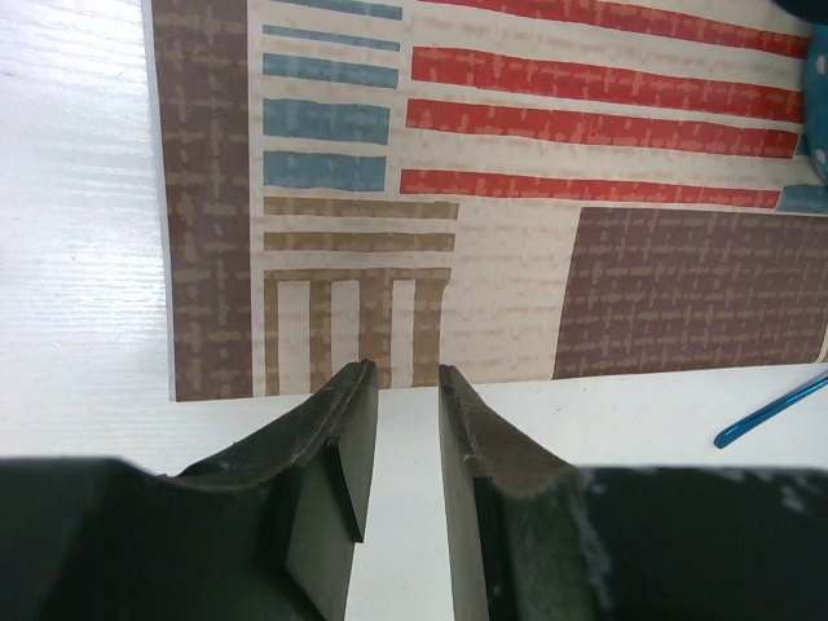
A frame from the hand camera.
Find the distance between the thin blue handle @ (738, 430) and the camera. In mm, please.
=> 313mm.
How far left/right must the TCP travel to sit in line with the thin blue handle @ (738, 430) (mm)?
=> 202mm right.
